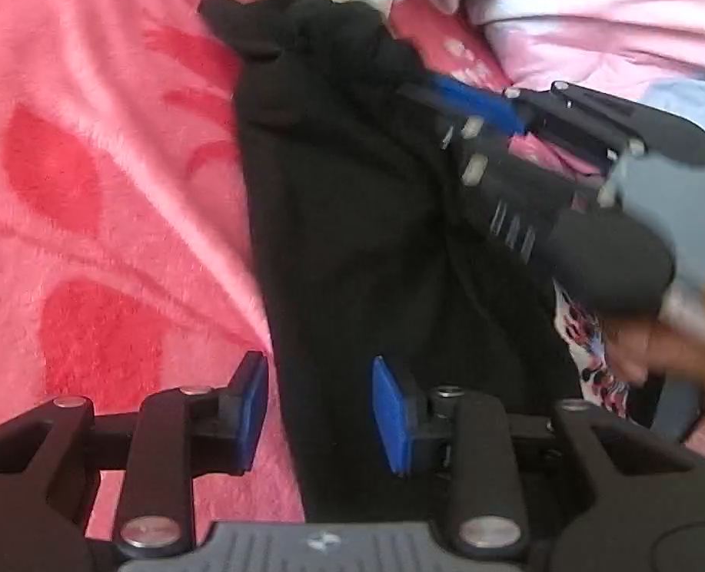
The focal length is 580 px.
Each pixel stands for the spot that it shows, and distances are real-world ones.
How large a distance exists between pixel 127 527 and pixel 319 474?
141 millimetres

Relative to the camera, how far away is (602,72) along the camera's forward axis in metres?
0.45

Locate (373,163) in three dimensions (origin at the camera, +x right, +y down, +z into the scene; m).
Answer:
(0.011, -0.061, 0.283)

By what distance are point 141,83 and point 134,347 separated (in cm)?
12.7

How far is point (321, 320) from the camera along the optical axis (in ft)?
0.76

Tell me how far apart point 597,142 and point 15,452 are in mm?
273

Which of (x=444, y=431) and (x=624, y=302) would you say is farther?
(x=624, y=302)

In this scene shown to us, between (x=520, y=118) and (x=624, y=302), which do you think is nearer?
(x=624, y=302)

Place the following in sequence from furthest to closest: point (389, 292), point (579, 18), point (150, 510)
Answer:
1. point (579, 18)
2. point (389, 292)
3. point (150, 510)

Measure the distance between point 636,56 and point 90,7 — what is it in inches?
16.86

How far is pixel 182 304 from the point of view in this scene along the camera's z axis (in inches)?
8.08

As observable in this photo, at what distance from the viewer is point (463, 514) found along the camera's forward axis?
6.8cm

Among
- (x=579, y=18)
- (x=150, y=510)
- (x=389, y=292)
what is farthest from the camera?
(x=579, y=18)

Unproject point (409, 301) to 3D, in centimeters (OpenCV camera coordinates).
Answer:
(2.6, 0.7, 26.6)

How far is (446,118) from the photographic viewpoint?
28.3cm

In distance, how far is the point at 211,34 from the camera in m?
0.29

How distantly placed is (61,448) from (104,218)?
141mm

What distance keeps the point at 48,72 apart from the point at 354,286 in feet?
0.53

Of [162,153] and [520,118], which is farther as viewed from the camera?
[520,118]

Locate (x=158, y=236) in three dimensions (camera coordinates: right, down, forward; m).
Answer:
(-0.074, -0.018, 0.212)

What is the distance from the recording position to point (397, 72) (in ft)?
0.94

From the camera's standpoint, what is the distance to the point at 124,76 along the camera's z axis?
0.23 meters

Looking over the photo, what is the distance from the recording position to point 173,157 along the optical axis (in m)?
0.23
